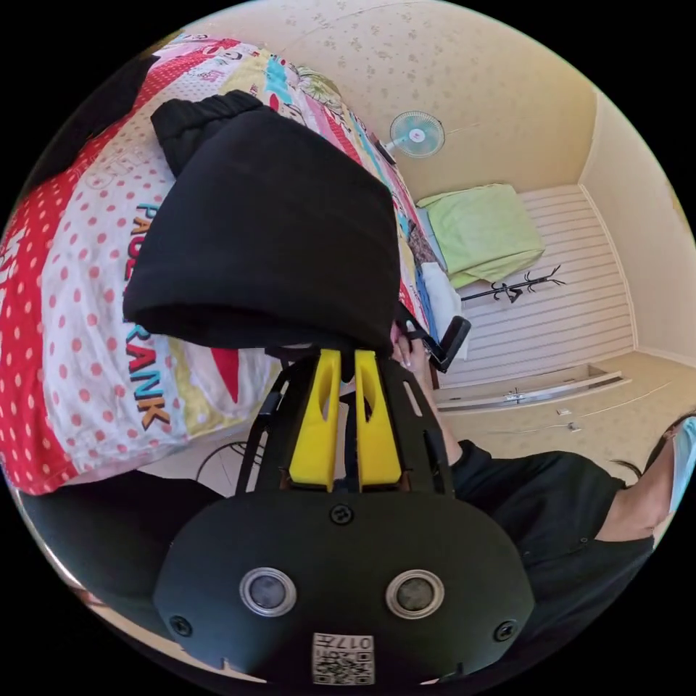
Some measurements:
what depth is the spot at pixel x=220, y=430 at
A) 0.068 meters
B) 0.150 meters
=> B) 0.150 meters
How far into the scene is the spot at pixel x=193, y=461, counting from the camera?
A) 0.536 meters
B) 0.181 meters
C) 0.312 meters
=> A) 0.536 meters
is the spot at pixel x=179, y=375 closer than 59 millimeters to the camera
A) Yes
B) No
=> B) No
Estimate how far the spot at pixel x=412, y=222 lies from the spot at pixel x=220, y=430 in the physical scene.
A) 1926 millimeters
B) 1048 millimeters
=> B) 1048 millimeters
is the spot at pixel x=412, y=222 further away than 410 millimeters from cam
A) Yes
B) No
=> A) Yes
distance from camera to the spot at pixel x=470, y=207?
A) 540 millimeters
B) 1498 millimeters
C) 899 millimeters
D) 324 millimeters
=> B) 1498 millimeters
